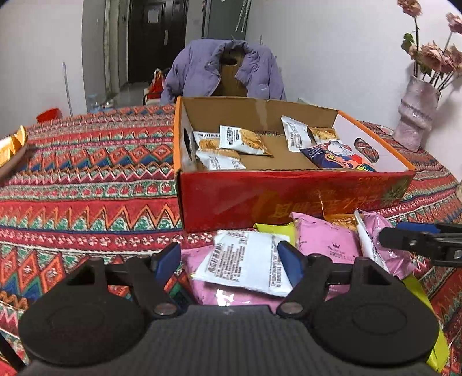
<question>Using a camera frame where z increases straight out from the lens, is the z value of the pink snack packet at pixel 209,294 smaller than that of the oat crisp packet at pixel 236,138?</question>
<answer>Yes</answer>
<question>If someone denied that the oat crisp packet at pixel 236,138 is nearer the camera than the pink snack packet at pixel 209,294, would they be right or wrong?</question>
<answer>Right</answer>
